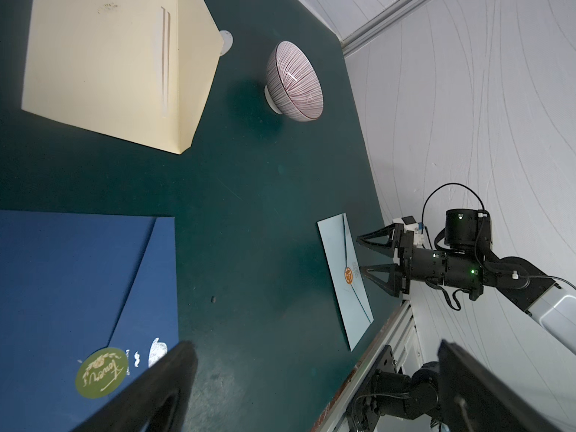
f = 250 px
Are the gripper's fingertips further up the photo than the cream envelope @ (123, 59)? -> No
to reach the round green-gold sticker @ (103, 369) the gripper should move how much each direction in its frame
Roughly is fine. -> 6 inches to the left / 3 inches down / 2 inches forward
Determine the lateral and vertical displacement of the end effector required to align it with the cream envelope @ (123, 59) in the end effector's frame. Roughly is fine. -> 7 inches to the left / 4 inches up
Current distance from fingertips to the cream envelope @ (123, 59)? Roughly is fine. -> Approx. 12 inches
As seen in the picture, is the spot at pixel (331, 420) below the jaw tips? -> Yes
